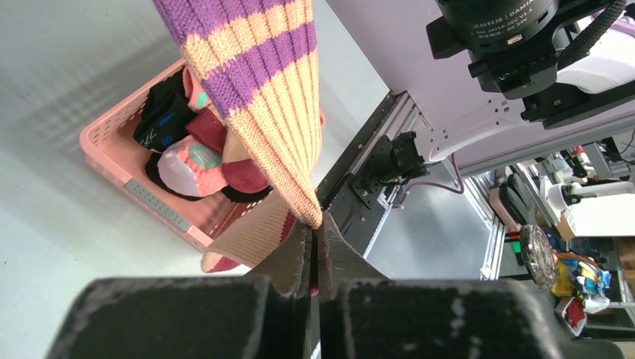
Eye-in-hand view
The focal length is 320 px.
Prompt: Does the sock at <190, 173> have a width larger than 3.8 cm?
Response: Yes

